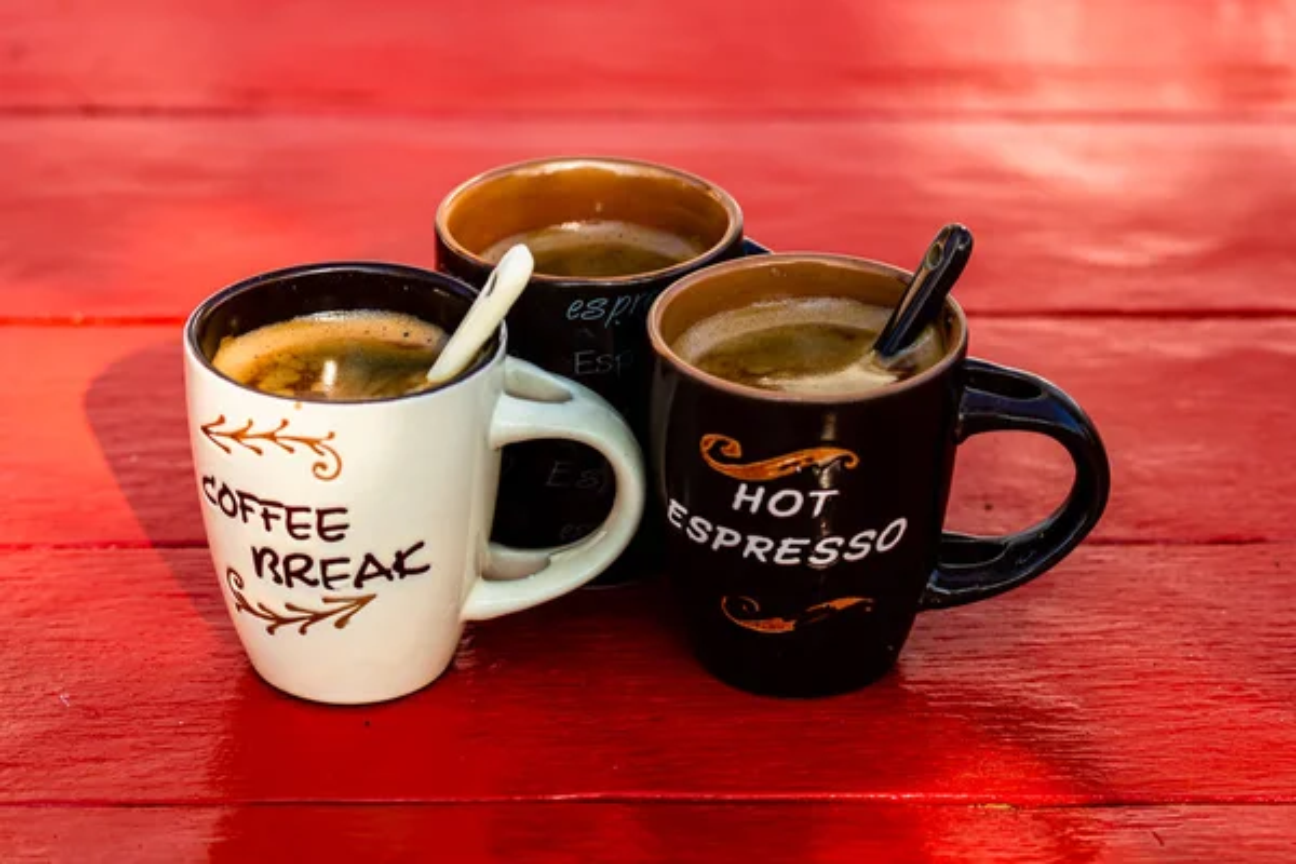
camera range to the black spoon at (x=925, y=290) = 59.5 centimeters
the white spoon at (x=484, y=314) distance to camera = 58.2 centimeters
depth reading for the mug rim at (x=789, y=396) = 56.4 centimeters
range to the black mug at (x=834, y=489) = 57.2 centimeters
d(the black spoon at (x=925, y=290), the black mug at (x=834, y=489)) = 5.7 centimeters
